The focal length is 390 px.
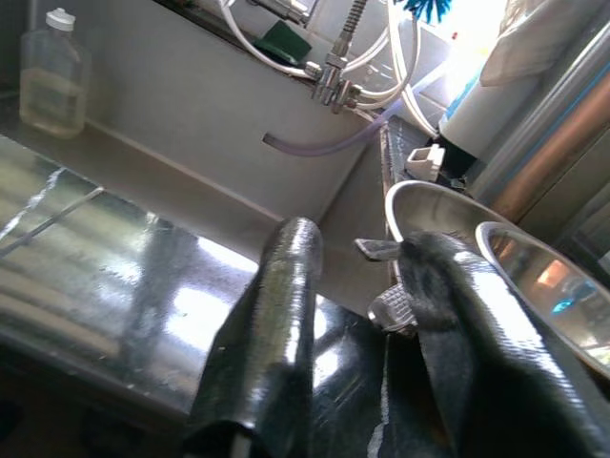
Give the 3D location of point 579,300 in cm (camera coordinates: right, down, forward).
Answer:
(18.3, 5.0, 25.4)

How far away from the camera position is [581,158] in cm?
34.4

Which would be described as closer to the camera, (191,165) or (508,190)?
(508,190)

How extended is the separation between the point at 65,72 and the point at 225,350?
0.599m

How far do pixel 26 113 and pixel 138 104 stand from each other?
15.1 cm

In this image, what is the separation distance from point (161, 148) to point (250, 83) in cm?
19.4

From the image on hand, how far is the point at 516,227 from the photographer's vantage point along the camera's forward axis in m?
0.303

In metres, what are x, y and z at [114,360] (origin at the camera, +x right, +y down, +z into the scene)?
(-0.059, 0.042, 0.118)

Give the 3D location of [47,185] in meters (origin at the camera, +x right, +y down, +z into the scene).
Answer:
(-0.105, -0.016, 0.156)

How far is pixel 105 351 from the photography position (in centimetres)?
11.9

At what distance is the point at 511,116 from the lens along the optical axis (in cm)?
42.9

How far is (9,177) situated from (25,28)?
55.3 centimetres

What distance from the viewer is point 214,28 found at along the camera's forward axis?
524 mm

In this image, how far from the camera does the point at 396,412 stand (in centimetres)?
14.9

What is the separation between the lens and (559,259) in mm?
264

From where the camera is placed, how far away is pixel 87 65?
0.534 m

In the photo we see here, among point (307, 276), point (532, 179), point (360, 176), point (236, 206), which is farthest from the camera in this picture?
point (236, 206)

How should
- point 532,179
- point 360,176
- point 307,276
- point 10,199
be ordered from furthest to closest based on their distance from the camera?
point 360,176
point 532,179
point 10,199
point 307,276

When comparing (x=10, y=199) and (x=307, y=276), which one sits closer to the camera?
(x=307, y=276)

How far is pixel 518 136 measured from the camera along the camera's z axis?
14.74 inches

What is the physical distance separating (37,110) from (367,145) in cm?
47.4

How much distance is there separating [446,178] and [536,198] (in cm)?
9.9
